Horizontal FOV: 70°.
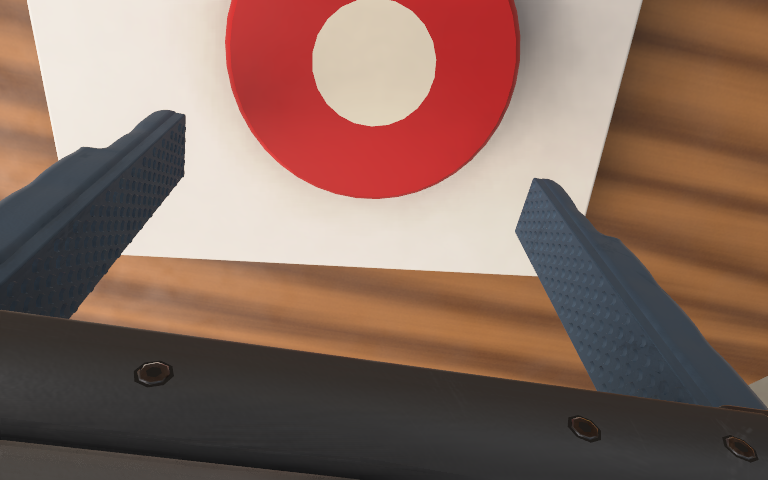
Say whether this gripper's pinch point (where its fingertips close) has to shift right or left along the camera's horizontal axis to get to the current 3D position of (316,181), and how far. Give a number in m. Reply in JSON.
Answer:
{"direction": "left", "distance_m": 0.020}

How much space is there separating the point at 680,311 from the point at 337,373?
0.10 meters

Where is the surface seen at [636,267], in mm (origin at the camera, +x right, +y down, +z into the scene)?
(71, 8, 153)

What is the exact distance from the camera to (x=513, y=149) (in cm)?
28.3

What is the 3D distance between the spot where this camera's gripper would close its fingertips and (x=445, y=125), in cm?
4.4

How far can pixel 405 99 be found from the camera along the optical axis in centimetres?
21.8

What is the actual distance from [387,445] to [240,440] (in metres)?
0.02

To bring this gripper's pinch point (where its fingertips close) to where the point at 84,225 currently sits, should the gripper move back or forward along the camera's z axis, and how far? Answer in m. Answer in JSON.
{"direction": "back", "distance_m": 0.082}

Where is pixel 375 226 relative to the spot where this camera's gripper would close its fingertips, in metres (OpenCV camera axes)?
(0.004, 0.017, 0.094)

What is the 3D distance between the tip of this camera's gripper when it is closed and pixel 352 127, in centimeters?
2.7

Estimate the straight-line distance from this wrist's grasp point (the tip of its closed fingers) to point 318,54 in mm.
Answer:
50

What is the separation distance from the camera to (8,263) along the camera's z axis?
0.10 m

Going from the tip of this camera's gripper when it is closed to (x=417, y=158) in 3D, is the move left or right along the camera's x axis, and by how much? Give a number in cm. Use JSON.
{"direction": "right", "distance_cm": 2.3}

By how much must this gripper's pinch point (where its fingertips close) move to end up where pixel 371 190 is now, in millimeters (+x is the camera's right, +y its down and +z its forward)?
(4, 3, 28)

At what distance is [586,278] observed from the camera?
15.5 cm

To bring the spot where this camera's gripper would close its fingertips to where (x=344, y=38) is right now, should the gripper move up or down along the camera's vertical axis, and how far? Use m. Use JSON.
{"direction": "up", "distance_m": 0.052}

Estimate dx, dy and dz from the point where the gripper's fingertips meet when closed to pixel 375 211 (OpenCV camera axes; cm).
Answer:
(0.4, 0.9, 9.0)

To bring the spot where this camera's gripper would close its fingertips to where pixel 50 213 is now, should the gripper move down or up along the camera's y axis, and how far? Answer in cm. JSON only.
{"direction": "down", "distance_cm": 1.8}

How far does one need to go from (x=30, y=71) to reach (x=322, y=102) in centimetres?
20.8

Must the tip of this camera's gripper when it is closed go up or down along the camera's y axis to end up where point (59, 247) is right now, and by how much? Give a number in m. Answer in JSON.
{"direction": "down", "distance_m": 0.026}
